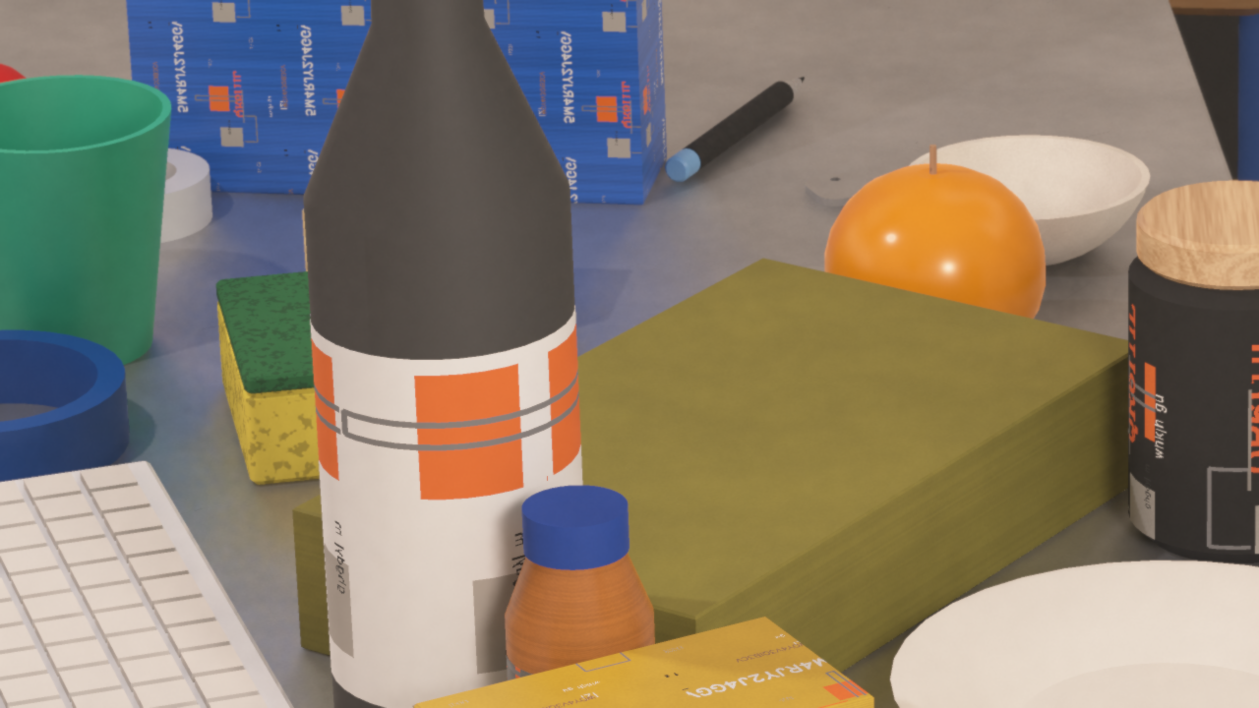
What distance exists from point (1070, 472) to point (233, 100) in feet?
1.479

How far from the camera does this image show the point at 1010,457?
174.8cm

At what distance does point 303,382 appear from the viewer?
183.1 centimetres

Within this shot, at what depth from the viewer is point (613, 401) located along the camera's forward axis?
5.820ft

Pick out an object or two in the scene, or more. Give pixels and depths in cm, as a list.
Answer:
- cup (82,207): 191.0 cm

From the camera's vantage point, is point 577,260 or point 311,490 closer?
point 311,490

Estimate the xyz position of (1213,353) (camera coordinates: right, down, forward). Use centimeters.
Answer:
(18.3, 0.0, 172.5)

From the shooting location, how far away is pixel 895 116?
216.6 centimetres

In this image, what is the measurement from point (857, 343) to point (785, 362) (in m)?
0.028

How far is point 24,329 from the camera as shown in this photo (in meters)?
1.935

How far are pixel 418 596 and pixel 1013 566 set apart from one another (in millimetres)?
266

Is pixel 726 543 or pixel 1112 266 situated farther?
pixel 1112 266

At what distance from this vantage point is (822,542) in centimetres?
166.6

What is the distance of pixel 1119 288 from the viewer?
6.511ft

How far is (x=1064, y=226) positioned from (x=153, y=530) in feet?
1.273

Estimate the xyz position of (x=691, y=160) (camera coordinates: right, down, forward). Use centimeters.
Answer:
(2.4, -7.4, 210.3)

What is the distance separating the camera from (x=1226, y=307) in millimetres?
1719
